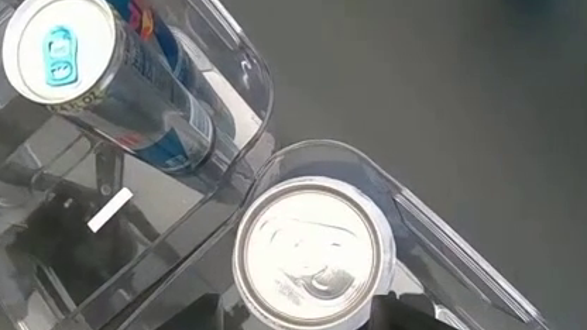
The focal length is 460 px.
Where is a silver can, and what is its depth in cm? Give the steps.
Position in the image: (311, 257)
Edges: (261, 319), (365, 195)
Size in the image = sqrt((365 - 261)**2 + (319 - 195)**2) = 162 px
Real size ~ 6.0 cm
Depth = focal length * real size / size in the image = 460 * 6.0 / 162 = 17.0 cm
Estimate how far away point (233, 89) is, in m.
0.320
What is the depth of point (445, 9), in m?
0.295
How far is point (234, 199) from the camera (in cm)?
31.0
